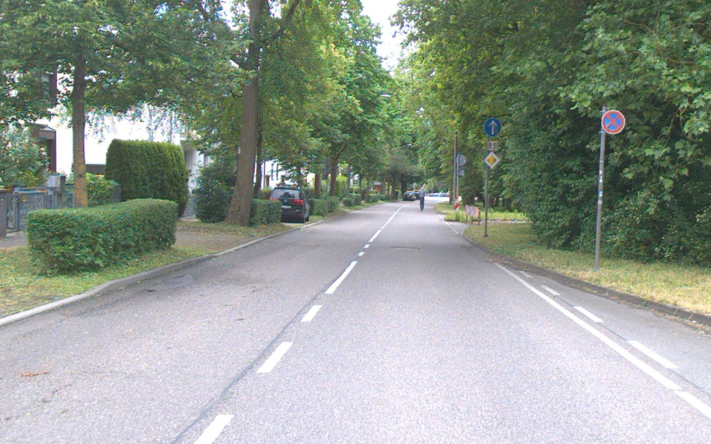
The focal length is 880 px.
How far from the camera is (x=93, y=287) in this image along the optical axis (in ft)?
45.0

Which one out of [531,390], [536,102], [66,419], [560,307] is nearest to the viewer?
[66,419]

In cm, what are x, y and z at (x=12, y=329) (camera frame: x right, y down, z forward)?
(-385, 115, 1028)

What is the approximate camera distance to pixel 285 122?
37100mm

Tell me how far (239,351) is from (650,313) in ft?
19.6

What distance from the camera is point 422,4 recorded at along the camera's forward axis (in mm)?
27070

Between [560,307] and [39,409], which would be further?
[560,307]

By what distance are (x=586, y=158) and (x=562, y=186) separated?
0.90 meters

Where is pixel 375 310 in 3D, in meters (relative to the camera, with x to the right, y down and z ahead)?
(0.28, 1.14, 11.87)

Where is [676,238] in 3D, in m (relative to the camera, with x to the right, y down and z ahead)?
(6.37, 0.33, 17.08)

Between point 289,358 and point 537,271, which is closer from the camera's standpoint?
point 289,358

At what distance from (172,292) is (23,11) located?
5.92 metres

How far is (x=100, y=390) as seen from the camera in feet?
23.4

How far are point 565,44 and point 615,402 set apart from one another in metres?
17.5

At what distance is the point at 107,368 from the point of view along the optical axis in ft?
26.3

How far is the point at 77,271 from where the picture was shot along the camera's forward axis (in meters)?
14.7

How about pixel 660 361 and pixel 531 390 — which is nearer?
pixel 531 390

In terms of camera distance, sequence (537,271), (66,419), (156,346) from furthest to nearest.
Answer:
1. (537,271)
2. (156,346)
3. (66,419)

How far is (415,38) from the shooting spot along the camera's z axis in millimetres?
27216

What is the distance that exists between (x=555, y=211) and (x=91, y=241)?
36.6ft

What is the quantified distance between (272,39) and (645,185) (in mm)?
14856

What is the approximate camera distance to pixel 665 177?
52.5ft

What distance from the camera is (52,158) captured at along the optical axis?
36404 millimetres
